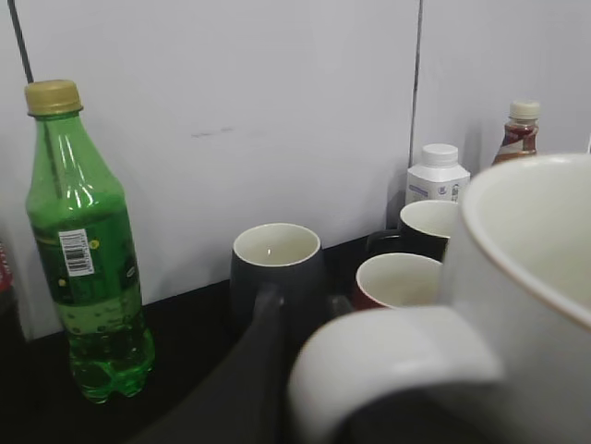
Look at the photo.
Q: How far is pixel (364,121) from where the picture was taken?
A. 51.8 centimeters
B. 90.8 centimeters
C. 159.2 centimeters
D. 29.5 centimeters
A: A. 51.8 centimeters
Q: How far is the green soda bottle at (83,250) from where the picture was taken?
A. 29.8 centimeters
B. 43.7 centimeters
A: A. 29.8 centimeters
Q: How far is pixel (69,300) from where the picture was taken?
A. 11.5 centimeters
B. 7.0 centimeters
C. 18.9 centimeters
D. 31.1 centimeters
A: D. 31.1 centimeters
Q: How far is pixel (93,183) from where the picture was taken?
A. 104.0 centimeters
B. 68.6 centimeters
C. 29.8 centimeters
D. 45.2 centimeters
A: C. 29.8 centimeters
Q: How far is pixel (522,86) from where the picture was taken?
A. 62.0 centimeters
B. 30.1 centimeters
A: A. 62.0 centimeters
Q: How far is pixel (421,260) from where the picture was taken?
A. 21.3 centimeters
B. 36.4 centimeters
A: B. 36.4 centimeters
